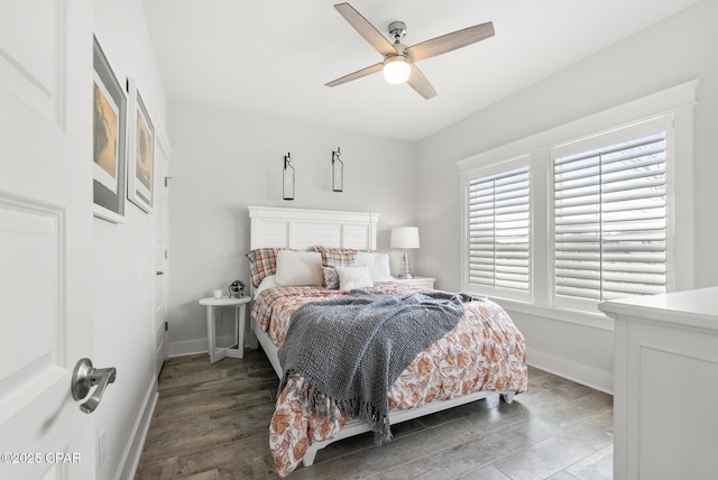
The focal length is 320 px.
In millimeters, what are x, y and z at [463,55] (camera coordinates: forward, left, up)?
(2684, -875, 1539)

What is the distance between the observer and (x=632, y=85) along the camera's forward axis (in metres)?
2.46

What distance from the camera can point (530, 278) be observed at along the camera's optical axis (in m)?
3.18

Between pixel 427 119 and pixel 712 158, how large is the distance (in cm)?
262

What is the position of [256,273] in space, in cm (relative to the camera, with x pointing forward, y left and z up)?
(350, 112, -36)

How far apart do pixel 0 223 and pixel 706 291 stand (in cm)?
181

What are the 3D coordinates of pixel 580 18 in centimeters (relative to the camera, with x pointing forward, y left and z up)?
(226, -156, 156)

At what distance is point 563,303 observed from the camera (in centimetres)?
289

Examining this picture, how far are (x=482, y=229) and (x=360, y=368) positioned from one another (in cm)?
261

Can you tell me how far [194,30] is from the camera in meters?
2.40

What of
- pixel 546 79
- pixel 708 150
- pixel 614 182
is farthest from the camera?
pixel 546 79

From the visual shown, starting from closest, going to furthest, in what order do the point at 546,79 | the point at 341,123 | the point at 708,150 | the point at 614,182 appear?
the point at 708,150
the point at 614,182
the point at 546,79
the point at 341,123

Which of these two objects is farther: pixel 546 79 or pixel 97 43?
pixel 546 79

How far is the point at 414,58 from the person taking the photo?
7.55 feet

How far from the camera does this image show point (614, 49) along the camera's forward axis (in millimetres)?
2555

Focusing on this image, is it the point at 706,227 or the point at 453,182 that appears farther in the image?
the point at 453,182

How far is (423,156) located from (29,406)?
4766mm

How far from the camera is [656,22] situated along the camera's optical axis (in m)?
2.32

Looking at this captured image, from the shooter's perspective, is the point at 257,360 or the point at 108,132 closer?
the point at 108,132

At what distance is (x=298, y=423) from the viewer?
1.59 m

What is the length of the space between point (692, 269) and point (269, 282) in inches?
134

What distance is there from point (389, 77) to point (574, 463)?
262 cm

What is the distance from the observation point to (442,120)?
407cm
